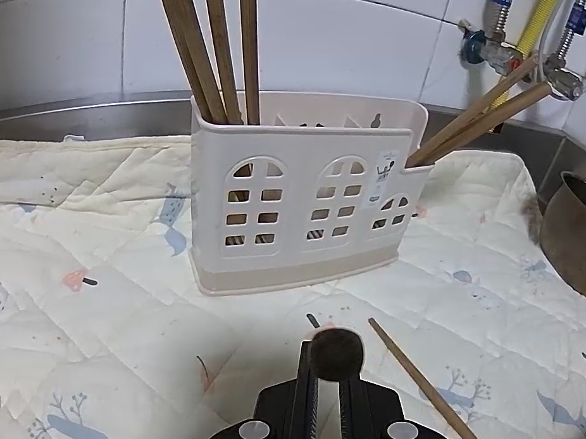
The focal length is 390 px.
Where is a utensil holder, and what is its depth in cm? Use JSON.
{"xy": [305, 196], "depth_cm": 26.9}
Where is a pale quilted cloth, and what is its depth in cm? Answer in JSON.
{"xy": [63, 342], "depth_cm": 22.8}
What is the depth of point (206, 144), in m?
0.217
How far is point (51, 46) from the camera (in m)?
0.244
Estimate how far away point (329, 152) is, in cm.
24.9
